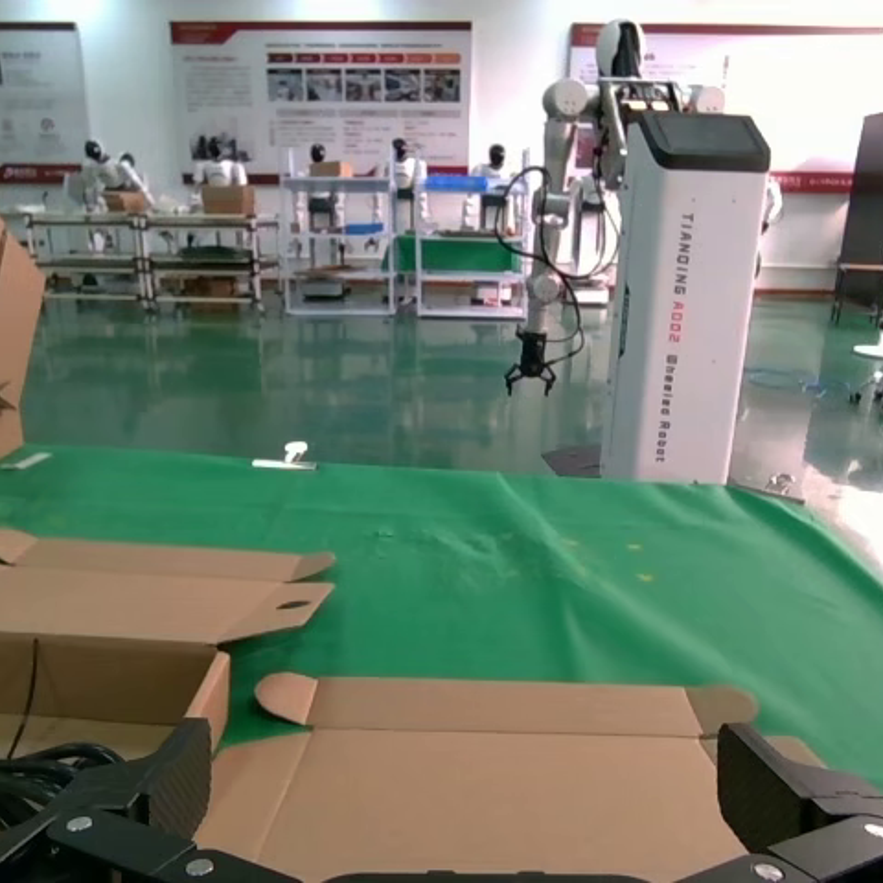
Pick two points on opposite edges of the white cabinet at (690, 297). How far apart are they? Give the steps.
Actual size ≈ 29.4 cm
Endpoints: (616, 292), (752, 303)
Size in pixels = √((752 − 616)² + (303 − 292)²) = 136 px
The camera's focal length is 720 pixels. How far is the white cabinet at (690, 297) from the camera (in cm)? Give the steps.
Distance = focal length × actual size ÷ size in pixels = 720 × 29.4 ÷ 136 = 155.6 cm
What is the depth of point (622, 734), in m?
0.426
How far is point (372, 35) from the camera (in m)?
5.555
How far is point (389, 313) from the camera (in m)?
5.770
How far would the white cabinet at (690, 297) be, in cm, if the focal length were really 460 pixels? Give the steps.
Distance = focal length × actual size ÷ size in pixels = 460 × 29.4 ÷ 136 = 99.4 cm
